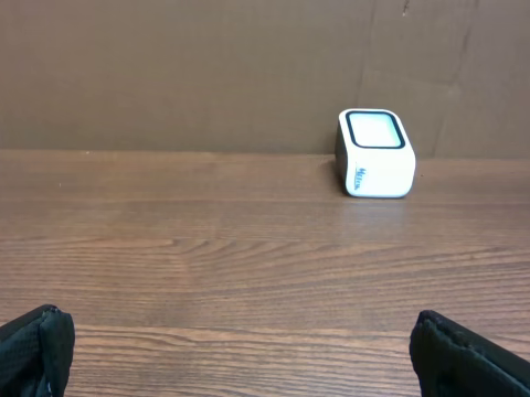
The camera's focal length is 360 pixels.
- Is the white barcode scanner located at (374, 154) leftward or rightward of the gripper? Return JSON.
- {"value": "right"}
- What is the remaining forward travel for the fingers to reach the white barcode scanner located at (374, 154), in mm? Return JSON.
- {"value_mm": 379}
